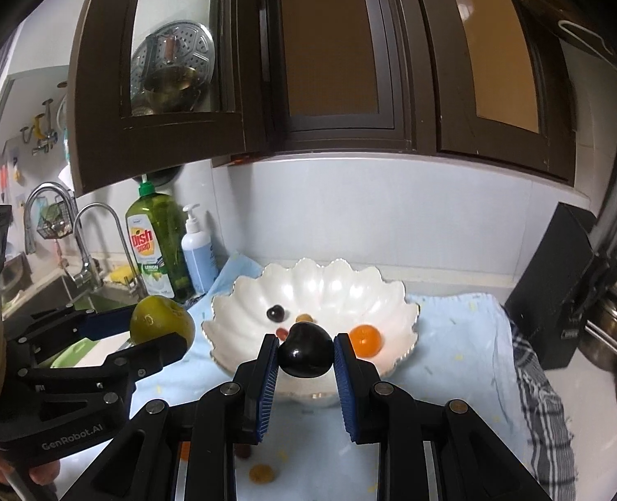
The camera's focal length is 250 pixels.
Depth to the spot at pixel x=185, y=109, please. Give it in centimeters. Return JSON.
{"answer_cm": 36.9}
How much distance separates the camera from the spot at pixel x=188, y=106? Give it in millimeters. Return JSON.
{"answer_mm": 370}
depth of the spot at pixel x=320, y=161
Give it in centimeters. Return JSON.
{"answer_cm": 39.5}
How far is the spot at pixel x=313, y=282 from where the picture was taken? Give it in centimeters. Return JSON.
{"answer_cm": 43.7}
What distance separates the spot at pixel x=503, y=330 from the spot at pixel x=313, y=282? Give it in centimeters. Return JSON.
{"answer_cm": 33.3}
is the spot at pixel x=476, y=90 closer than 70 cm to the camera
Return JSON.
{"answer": true}
